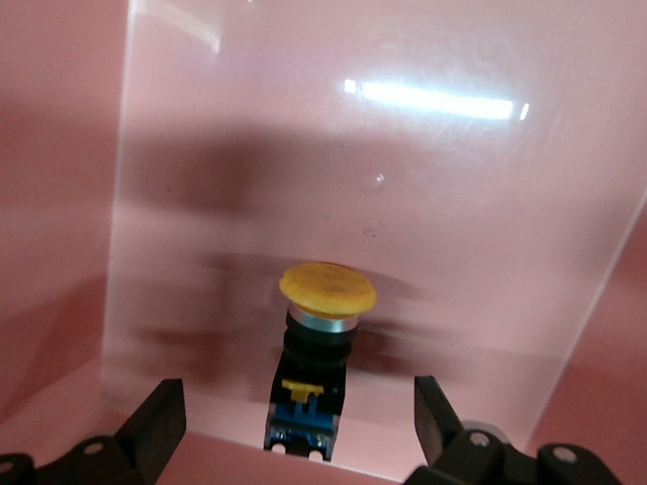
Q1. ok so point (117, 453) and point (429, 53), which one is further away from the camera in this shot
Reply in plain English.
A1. That's point (429, 53).

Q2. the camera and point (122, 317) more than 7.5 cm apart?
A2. Yes.

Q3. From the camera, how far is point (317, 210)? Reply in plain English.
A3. Estimated at 16.7 cm.

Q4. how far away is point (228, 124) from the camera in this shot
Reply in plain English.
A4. Maybe 15.9 cm.

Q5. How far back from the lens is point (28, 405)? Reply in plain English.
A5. Roughly 15.9 cm.

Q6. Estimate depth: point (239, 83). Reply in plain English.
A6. It's 15.5 cm away.

